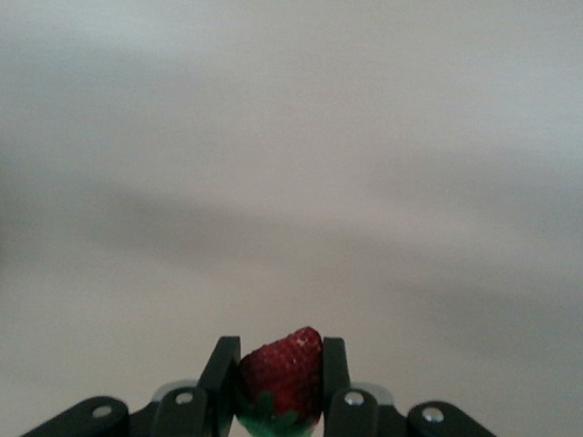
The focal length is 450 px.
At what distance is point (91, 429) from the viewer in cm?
10.4

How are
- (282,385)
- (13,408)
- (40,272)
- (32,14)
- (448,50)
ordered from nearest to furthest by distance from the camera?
(282,385)
(448,50)
(32,14)
(40,272)
(13,408)

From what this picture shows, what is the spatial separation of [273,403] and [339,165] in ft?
0.54

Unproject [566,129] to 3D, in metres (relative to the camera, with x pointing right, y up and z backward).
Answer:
(0.159, 0.052, -0.254)

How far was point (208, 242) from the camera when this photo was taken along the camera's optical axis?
297 mm

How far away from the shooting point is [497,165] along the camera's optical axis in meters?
0.26

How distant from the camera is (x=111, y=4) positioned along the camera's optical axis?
26.6 centimetres

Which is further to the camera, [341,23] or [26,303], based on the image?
[26,303]

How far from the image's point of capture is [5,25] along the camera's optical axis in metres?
0.28

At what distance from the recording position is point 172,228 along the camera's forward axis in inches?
11.71

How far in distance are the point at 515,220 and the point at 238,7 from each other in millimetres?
208

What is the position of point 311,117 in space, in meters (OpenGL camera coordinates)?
(0.012, 0.060, -0.269)

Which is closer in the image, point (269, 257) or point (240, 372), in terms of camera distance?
point (240, 372)

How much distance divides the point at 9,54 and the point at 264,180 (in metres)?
0.17

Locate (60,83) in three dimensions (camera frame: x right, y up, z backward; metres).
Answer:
(-0.143, 0.083, -0.282)

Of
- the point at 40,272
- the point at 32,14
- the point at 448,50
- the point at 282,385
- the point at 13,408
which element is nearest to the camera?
the point at 282,385

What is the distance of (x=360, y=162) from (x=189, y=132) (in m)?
0.11

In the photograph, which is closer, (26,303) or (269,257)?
(269,257)

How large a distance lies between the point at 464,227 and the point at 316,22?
0.15 metres

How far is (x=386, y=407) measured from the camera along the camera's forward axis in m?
0.12

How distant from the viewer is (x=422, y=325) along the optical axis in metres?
0.29

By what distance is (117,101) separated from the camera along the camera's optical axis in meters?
0.28

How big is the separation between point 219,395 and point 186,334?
19.9cm
